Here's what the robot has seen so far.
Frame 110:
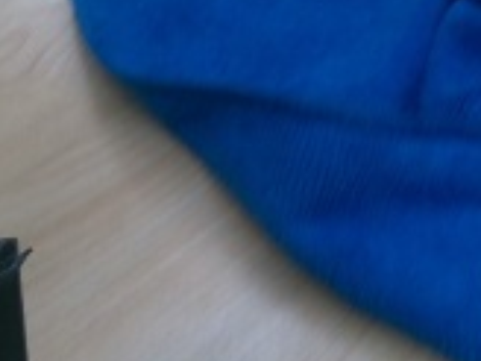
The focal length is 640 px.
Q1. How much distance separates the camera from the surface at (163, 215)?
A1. Close to 18.1 centimetres.

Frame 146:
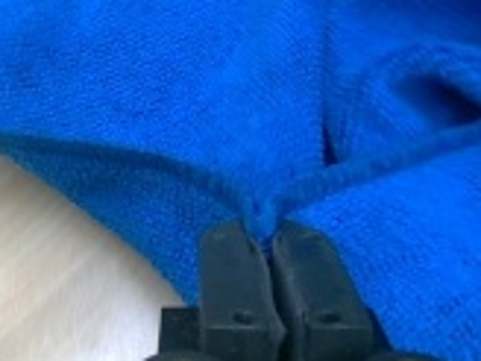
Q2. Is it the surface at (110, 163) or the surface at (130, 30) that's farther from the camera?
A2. Probably the surface at (130, 30).

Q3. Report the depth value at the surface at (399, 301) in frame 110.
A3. I'd estimate 16.3 centimetres.

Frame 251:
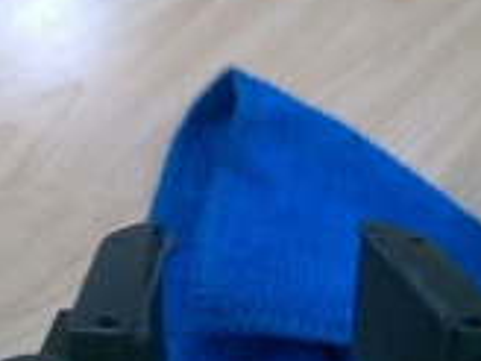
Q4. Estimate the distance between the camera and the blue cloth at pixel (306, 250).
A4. Maybe 16.3 centimetres.

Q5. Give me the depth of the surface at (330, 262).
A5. That's 16.1 centimetres.

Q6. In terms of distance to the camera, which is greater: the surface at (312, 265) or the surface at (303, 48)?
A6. The more distant is the surface at (303, 48).

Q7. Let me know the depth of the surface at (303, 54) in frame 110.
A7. Maybe 21.6 centimetres.

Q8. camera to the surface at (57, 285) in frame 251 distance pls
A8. The camera is 15.7 centimetres from the surface at (57, 285) in frame 251.

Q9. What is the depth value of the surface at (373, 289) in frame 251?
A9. Roughly 9.6 centimetres.

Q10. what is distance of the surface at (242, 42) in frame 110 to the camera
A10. The camera is 21.6 centimetres from the surface at (242, 42) in frame 110.

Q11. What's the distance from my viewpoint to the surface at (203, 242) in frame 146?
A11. I'd estimate 9.9 centimetres.

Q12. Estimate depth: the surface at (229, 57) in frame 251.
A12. I'd say 21.7 centimetres.

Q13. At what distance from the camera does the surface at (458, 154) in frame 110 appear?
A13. 18.5 centimetres from the camera.

